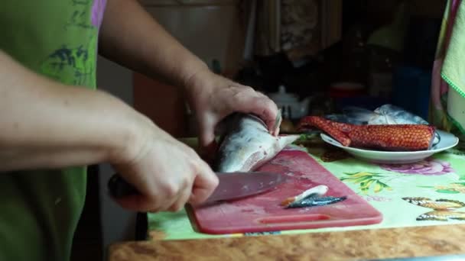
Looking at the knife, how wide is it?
Best guess: 0.04 m.
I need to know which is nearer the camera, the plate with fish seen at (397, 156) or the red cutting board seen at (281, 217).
The red cutting board, by the look of it.
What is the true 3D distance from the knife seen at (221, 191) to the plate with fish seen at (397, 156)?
~0.38 m
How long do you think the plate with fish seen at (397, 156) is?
Around 0.24 m, longest side.
